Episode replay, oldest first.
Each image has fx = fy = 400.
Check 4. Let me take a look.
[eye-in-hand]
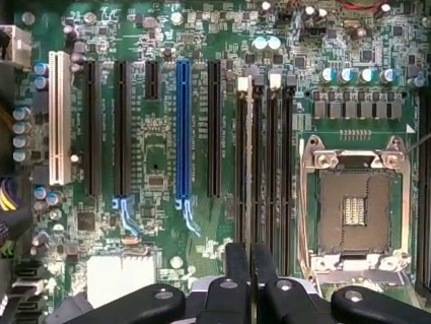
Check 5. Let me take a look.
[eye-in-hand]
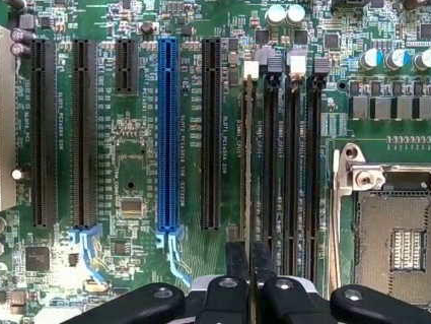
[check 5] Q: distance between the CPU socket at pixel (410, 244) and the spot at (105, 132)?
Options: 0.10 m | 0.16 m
0.16 m
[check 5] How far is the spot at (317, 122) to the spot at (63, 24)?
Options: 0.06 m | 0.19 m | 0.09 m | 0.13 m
0.13 m
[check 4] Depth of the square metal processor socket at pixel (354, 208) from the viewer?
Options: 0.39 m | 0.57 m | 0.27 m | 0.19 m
0.27 m
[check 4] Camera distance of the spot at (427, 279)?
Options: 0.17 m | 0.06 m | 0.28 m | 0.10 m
0.28 m
